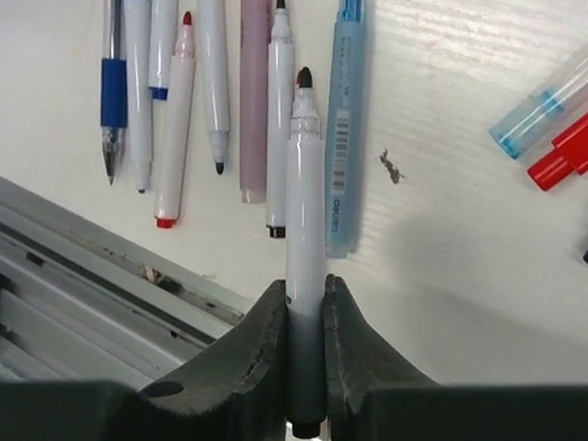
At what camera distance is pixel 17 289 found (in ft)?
0.980

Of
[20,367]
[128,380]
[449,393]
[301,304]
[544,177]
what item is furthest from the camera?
[20,367]

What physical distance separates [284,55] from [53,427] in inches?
6.73

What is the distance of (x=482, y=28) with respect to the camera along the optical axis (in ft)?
0.514

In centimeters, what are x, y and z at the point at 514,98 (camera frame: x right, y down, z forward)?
(6.8, -3.8, 15.5)

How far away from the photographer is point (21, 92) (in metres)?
0.267

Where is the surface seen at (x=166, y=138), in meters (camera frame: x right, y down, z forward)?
(-0.052, -0.034, 0.216)

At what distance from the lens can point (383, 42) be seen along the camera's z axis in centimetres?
17.3

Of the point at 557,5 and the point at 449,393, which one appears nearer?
the point at 449,393

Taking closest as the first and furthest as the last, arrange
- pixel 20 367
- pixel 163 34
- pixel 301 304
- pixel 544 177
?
pixel 301 304, pixel 544 177, pixel 163 34, pixel 20 367

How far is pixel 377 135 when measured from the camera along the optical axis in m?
0.178

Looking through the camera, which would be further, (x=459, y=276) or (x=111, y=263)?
(x=111, y=263)

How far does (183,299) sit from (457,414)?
0.774ft

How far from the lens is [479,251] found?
0.545ft

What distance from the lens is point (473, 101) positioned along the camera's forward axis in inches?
6.33

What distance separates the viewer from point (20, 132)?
0.272m

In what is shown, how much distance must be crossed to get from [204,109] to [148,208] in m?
0.057

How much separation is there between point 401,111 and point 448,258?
52 mm

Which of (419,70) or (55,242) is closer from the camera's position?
(419,70)

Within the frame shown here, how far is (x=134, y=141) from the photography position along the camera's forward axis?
0.226m

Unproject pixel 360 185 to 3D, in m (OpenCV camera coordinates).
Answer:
(0.024, -0.013, 0.184)

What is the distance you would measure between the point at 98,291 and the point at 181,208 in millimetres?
87

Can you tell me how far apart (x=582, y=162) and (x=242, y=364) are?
0.110 m
